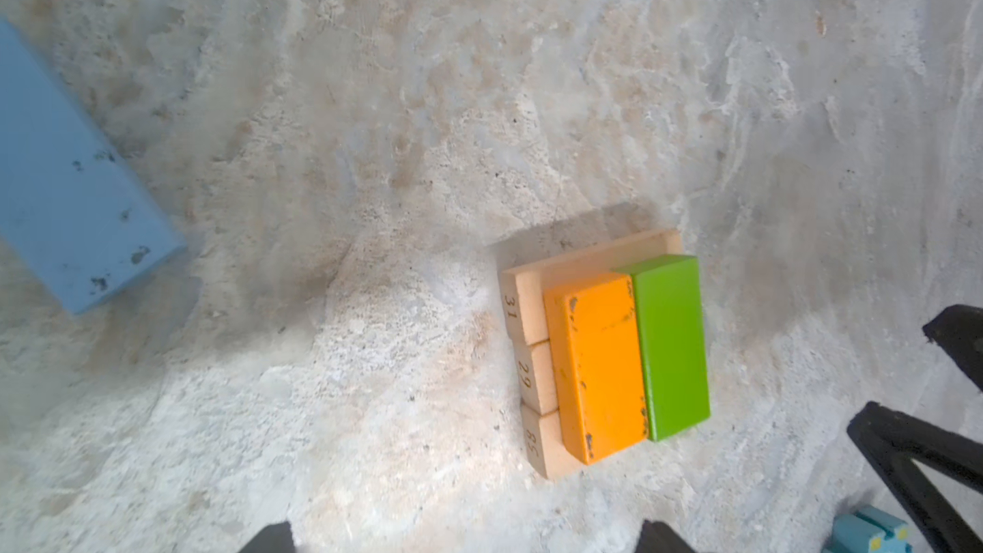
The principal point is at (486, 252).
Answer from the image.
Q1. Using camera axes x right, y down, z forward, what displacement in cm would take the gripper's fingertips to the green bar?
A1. (7.4, -4.5, 7.1)

